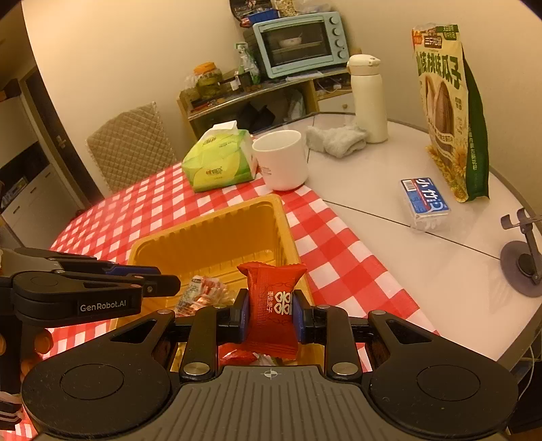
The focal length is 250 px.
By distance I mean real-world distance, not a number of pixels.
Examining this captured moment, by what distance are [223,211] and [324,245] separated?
0.440 feet

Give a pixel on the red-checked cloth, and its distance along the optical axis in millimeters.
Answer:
(339, 258), 289 millimeters

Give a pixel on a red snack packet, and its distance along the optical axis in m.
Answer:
[274, 312], 0.130 m

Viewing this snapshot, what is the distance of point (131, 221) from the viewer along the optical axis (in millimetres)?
519

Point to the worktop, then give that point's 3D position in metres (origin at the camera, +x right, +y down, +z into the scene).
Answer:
[390, 237], at (0.153, 0.004, 0.299)

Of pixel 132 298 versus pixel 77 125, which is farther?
pixel 77 125

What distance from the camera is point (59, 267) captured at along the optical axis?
130mm

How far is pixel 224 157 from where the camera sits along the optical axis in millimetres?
451

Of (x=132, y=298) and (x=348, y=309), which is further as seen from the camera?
(x=348, y=309)

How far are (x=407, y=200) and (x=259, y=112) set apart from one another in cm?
119.5

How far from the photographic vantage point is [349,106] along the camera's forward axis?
1.135 meters

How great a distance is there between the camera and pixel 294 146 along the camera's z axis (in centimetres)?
37.4

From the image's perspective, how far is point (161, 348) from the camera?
0.069m

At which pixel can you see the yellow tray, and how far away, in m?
[216, 237], 0.326 m

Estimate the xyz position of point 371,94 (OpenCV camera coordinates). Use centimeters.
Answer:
(19.8, -27.5, 41.3)

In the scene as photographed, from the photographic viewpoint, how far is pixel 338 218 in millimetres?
333

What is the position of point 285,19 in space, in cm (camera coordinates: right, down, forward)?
(6.8, -99.4, 85.7)

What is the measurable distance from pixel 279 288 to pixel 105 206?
0.717 meters

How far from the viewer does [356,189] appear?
0.386 metres

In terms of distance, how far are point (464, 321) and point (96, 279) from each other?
320 millimetres
